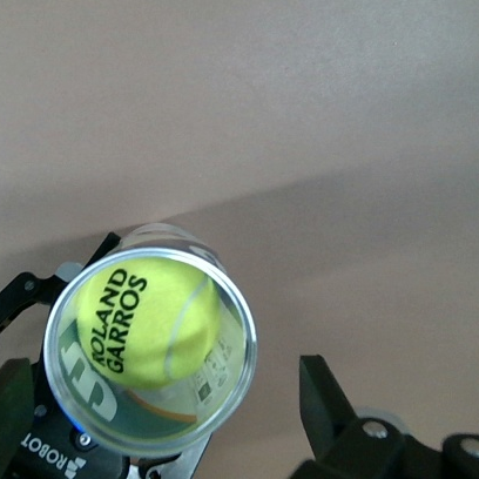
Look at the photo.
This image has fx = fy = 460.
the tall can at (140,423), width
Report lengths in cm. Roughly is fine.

8 centimeters.

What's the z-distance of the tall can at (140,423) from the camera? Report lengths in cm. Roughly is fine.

18 centimeters.

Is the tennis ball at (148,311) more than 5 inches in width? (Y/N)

N.

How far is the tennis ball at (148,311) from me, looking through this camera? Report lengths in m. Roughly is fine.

0.18 meters.

